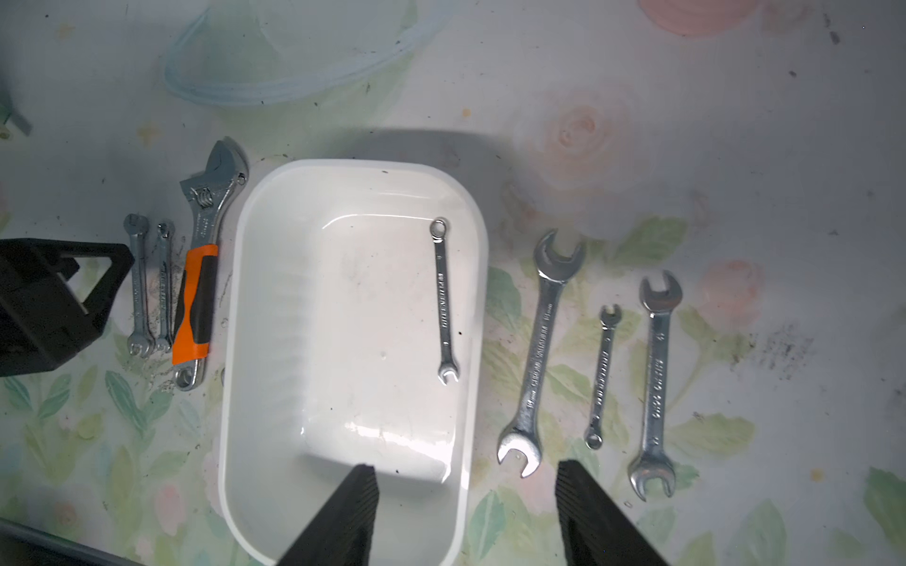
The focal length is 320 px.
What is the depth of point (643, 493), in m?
0.23
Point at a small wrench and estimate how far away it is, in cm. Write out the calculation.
Pixel: (608, 319)
Endpoints: (593, 449), (611, 313)
Span in the image = sqrt((611 - 593)**2 + (449 - 313)**2) = 137 px
Actual span ~ 9.6 cm
Distance = focal length * actual span / span in the image = 320 * 9.6 / 137 = 22.4 cm
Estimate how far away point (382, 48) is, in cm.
26.6
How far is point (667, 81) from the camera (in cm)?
23.4
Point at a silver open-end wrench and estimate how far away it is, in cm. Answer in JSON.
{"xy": [448, 370], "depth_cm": 25.3}
